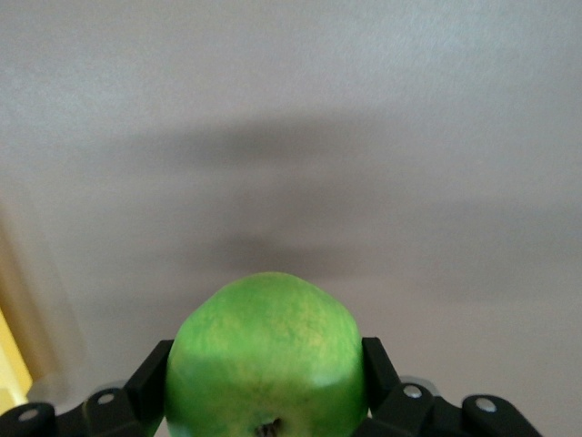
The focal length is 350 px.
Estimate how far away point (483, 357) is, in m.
0.29
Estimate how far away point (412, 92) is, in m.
0.23
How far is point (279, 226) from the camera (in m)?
0.28
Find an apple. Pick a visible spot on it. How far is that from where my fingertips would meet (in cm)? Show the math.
Where the fingertips would meet: pixel (270, 348), depth ≈ 16.4 cm
Apple: pixel (265, 361), depth ≈ 11.3 cm
Ahead = object depth − fingertip depth = 11.3 − 16.4 = -5.1 cm
Right of the fingertips ≈ 0.2 cm
Down from the fingertips ≈ -1.4 cm
Straight-line distance = √(ahead² + right² + down²) = √((-5.1)² + 0.2² + (-1.4)²) = 5.3 cm
